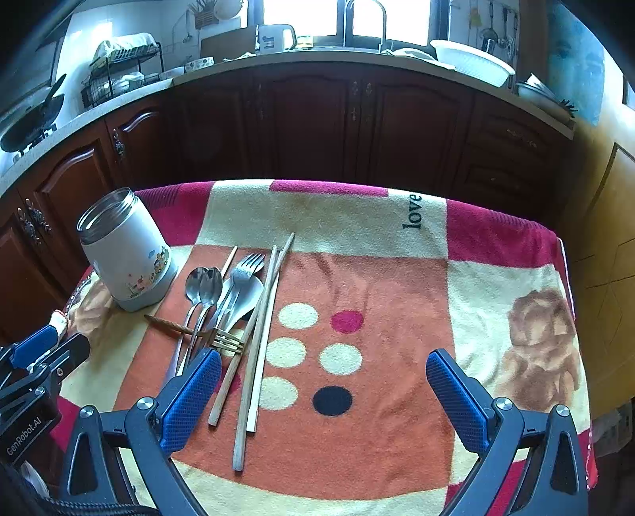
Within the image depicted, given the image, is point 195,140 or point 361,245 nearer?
point 361,245

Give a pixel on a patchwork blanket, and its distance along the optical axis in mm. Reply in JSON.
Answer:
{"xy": [357, 222], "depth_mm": 304}

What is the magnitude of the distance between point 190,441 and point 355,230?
0.297 m

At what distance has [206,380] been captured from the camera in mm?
92

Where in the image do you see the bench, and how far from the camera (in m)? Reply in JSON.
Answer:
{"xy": [496, 246], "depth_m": 0.280}

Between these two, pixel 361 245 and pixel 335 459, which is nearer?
pixel 335 459

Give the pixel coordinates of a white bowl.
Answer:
(472, 64)

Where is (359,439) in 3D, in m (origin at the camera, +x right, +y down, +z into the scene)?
(0.033, 0.131, 0.172)

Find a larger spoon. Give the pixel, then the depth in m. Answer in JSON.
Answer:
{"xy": [248, 296], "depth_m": 0.256}

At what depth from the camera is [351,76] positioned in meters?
0.619

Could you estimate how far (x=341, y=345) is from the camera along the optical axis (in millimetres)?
229

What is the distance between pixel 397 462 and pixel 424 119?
37.62 inches

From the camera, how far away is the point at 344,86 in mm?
653

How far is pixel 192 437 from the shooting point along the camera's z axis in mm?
165

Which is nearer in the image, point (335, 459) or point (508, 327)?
point (335, 459)

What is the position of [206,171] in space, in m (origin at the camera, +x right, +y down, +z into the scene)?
(-0.552, -0.539, 1.020)

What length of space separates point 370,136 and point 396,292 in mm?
770

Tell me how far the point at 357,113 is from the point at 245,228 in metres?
0.720

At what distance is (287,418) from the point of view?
0.184 meters

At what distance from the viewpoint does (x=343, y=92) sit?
2.207ft

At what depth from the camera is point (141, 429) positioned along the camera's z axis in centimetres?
4.9
